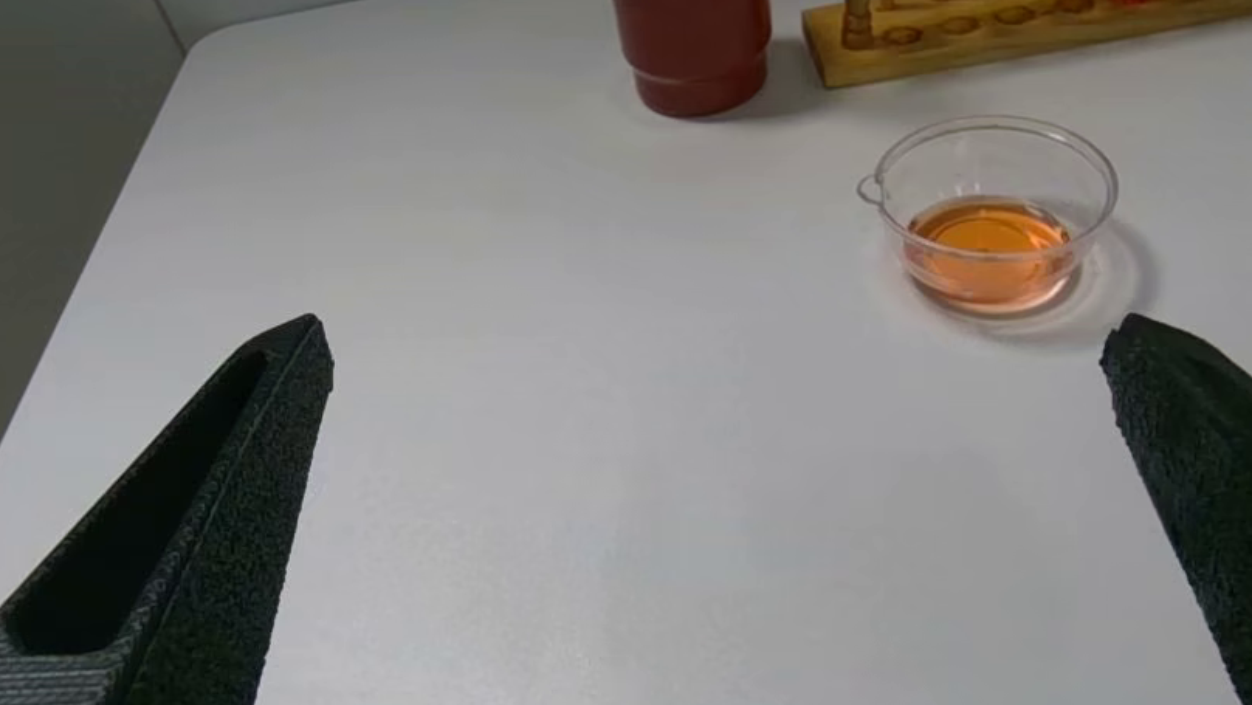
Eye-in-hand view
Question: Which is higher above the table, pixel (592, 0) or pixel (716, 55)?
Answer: Pixel (716, 55).

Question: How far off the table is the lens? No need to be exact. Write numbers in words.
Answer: Twenty-eight centimetres.

